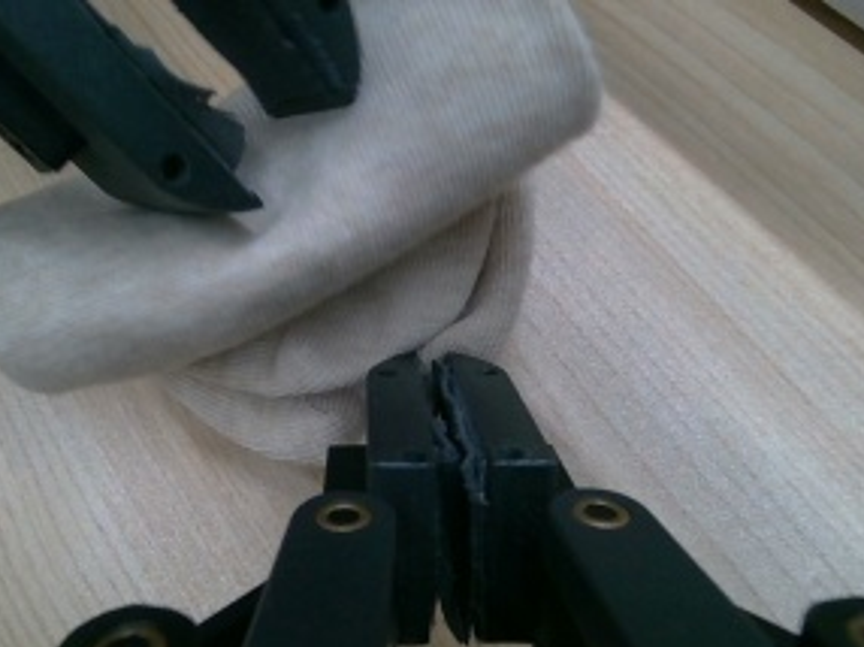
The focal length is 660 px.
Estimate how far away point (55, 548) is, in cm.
11.1
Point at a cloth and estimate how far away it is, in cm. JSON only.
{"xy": [255, 303], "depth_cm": 7.5}
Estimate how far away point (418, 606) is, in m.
0.063
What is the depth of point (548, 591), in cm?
6.1
